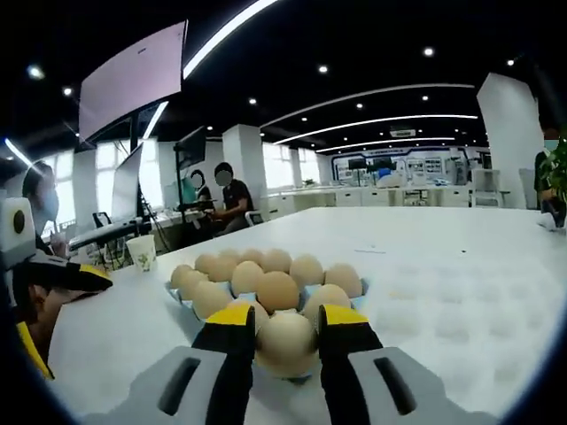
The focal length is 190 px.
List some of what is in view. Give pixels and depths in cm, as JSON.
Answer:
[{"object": "tan egg", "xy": [286, 342], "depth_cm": 8.3}, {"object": "paper cup", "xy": [143, 253], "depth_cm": 29.4}]

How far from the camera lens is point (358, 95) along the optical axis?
9.931 feet

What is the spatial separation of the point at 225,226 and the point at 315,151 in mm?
4903

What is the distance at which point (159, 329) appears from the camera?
6.23 inches

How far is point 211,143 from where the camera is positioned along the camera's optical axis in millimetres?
4835

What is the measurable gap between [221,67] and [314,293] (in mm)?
3214

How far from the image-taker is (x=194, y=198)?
1551 millimetres

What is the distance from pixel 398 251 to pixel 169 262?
52.6 cm

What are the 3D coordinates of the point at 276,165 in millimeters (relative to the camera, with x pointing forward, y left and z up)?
(5893, 314, 1774)

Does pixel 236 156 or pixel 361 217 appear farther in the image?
pixel 236 156

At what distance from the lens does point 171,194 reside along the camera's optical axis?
3.527 m

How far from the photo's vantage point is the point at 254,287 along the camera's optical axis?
18.4 cm

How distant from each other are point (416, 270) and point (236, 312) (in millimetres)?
202

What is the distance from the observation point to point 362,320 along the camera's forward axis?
8.4 centimetres

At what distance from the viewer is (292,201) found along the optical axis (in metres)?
3.175

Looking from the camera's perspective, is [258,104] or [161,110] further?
[258,104]

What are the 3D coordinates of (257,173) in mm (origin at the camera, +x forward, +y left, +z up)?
(4550, 730, 1146)

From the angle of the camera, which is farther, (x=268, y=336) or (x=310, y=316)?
(x=310, y=316)
